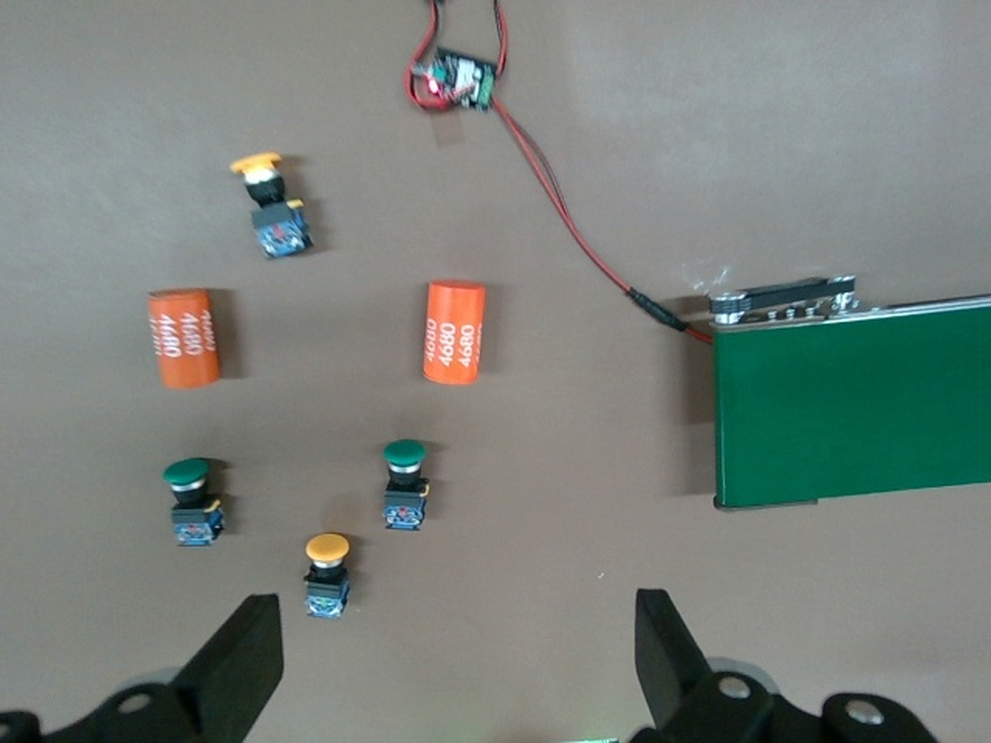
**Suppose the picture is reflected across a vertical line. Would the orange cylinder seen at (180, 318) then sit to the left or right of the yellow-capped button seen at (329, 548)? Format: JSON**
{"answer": "right"}

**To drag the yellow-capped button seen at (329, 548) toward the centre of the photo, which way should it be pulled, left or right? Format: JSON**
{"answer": "right"}

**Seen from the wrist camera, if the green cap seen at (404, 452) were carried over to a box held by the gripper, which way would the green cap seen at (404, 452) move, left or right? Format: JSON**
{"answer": "right"}

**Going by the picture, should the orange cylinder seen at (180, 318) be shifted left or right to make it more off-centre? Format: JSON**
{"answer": "left"}

